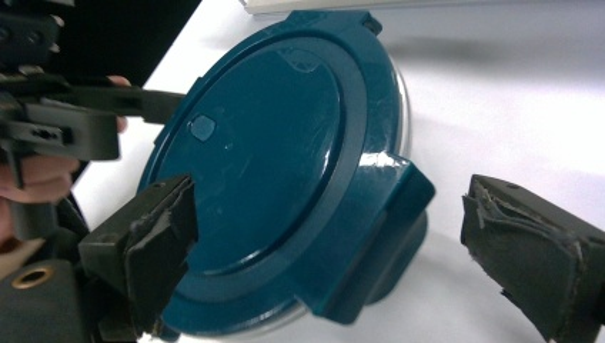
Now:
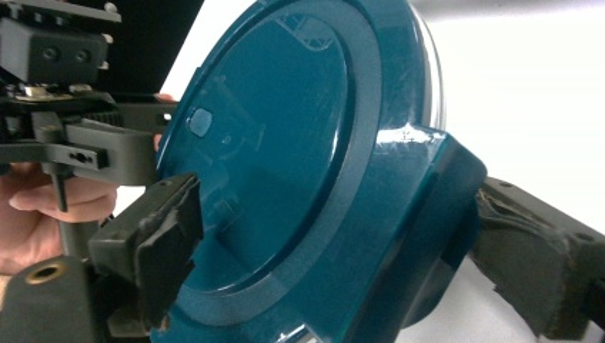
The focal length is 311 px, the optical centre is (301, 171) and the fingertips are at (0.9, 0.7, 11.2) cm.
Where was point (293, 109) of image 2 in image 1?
[291, 128]
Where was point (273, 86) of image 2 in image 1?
[274, 107]
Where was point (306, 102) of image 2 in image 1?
[303, 124]
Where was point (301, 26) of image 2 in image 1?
[301, 60]
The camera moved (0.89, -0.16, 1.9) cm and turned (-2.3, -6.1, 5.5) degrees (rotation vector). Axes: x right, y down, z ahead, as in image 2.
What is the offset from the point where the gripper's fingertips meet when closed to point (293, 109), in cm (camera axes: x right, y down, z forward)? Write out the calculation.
Match in image 1: (291, 128)
Lens distortion: small
With the camera's turn undone = (291, 128) rotated by (2.3, 6.1, -5.5) degrees = (319, 115)
Disparity in x = 319 - 293 = 26 px
Pixels from centre = 319 - 301 = 18 px
Depth = (focal length × move right - pixels from centre × move ahead) / disparity = (311 × 0.89 - 18 × 1.9) / 26 = (276.79 - 34.2) / 26 = 242.59 / 26 = 9.3 cm
Right of the camera = (x - centre x) × depth / focal length = (293 - 301) × 9.3 / 311 = -0.2 cm
Down from the camera = (y - centre y) × depth / focal length = (109 - 171) × 9.3 / 311 = -1.9 cm
From the fingertips = (right, down, depth) - fingertips = (-0.2, -1.9, 9.3) - (0.9, 0.7, 11.2) = (-1.1, -2.6, -1.9) cm
Would closing now pinch that exact spot? no
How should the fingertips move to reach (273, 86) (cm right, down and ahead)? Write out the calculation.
Match in image 1: (274, 107)
Lens distortion: small
With the camera's turn undone = (274, 107) rotated by (2.3, 6.1, -5.5) degrees = (300, 96)
Disparity in x = 300 - 273 = 27 px
Pixels from centre = 300 - 301 = -1 px
Depth = (focal length × move right - pixels from centre × move ahead) / disparity = (311 × 0.89 - (-1) × 1.9) / 27 = (276.79 - (-1.9)) / 27 = 278.69 / 27 = 10.3 cm
Right of the camera = (x - centre x) × depth / focal length = (273 - 301) × 10.3 / 311 = -0.9 cm
Down from the camera = (y - centre y) × depth / focal length = (86 - 171) × 10.3 / 311 = -2.8 cm
From the fingertips = (right, down, depth) - fingertips = (-0.9, -2.8, 10.3) - (0.9, 0.7, 11.2) = (-1.8, -3.5, -0.9) cm
Would closing now pinch that exact spot? no
